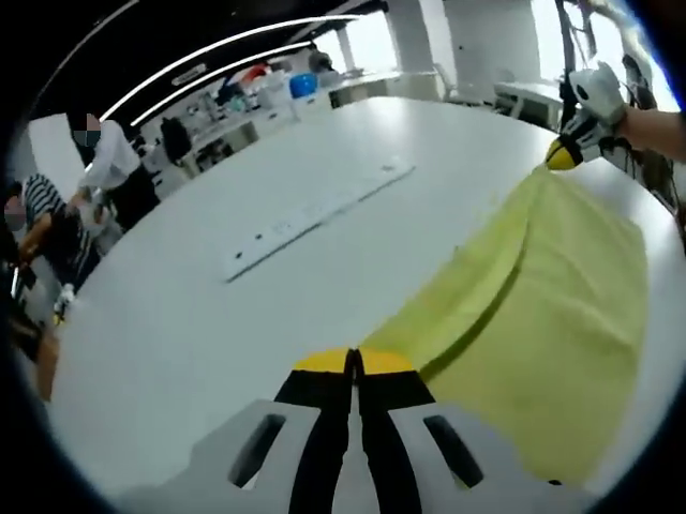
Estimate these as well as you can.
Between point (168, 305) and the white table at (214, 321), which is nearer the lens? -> The white table at (214, 321).
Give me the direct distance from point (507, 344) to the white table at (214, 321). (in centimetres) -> Around 24.3cm.
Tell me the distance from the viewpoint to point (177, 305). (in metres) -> Around 0.208m.
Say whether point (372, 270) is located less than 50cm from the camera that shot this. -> Yep.
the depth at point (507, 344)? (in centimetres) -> Around 11.4cm.
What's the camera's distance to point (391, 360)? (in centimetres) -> Around 9.3cm.
